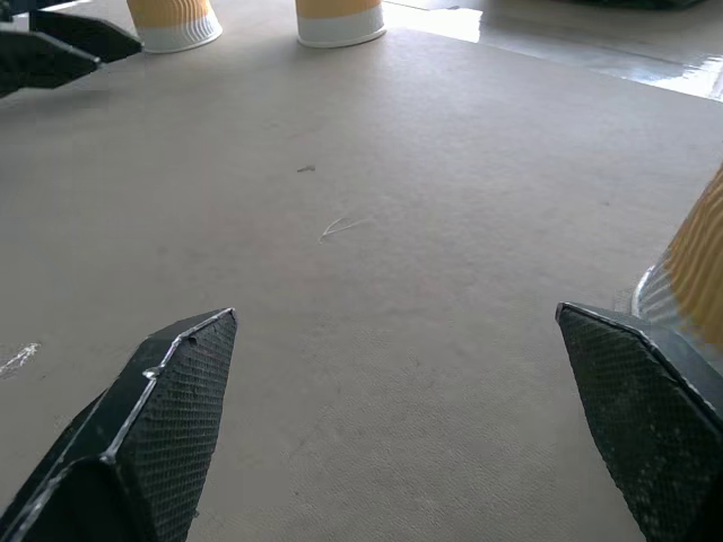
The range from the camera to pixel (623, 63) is 27.1 centimeters.
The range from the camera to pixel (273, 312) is 15.8 centimeters.
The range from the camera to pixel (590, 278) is 15.2 centimeters.
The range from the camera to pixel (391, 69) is 29.6 centimeters.
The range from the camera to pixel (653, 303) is 12.0 centimeters.
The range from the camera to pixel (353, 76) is 29.3 centimeters.
